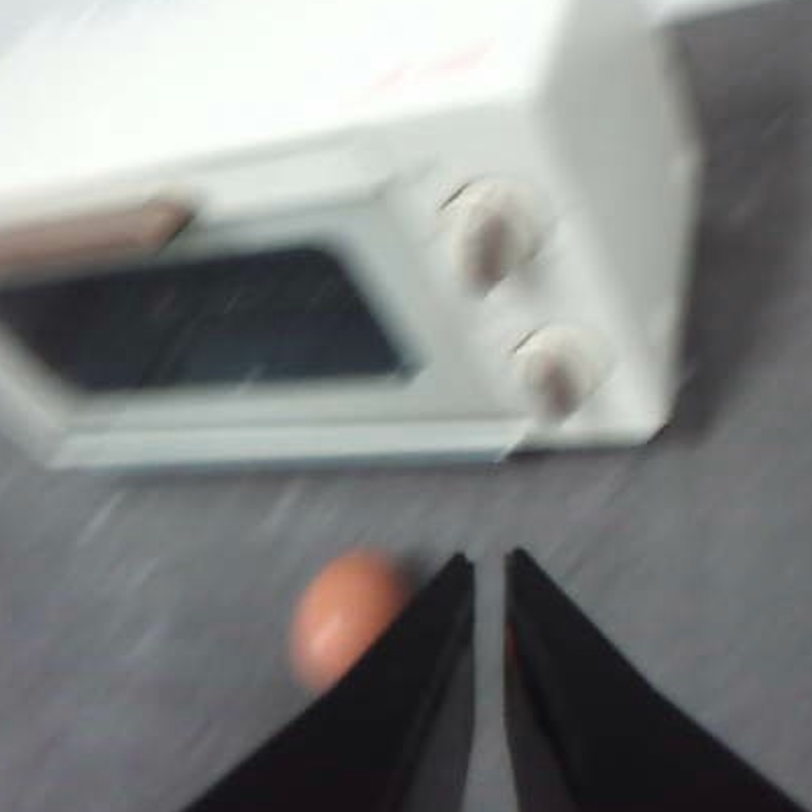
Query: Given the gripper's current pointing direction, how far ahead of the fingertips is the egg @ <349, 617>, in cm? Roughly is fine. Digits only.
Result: 21
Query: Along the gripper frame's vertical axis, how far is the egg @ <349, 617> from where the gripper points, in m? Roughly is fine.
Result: down 0.16
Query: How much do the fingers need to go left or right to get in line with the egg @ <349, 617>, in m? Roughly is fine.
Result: left 0.06
